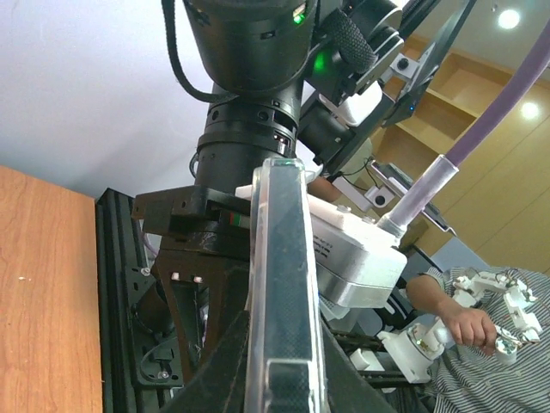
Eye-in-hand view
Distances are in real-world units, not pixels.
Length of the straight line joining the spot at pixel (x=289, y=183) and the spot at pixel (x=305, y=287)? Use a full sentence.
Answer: The straight-line distance between the spot at pixel (x=289, y=183) and the spot at pixel (x=305, y=287) is 0.031 metres.
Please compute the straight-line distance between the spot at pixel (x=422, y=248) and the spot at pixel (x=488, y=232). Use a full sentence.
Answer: distance from the spot at pixel (x=422, y=248) to the spot at pixel (x=488, y=232) is roughly 0.592 metres
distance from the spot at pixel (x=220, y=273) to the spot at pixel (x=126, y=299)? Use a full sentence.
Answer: As the crow flies, the spot at pixel (x=220, y=273) to the spot at pixel (x=126, y=299) is 0.391 metres.
